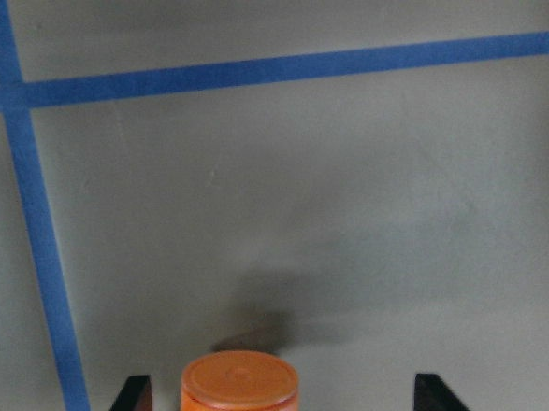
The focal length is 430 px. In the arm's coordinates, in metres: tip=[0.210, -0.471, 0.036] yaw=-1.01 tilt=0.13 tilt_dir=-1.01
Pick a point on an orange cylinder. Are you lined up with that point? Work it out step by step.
Orange cylinder: pixel (238, 392)
Spot straight below the gripper: (274, 354)
Gap right in the image ≈ -0.018 m
Gap up in the image ≈ -0.005 m
Image right, in the arm's axes = (cos(yaw), sin(yaw)) = (cos(-1.01), sin(-1.01)) = (0.532, -0.847)
Image up, in the arm's axes = (-sin(yaw), cos(yaw)) = (0.847, 0.532)
Move = gap right * image right + gap up * image up = -0.018 * (0.532, -0.847) + (-0.005) * (0.847, 0.532) = (-0.014, 0.013) m
Goal = tip + move = (0.210, -0.471) + (-0.014, 0.013) = (0.196, -0.458) m
Distance to move = sqrt((-0.014)^2 + 0.013^2) = 0.019 m
Lined up (within 0.02 m)? 0.019 < 0.02, so yes
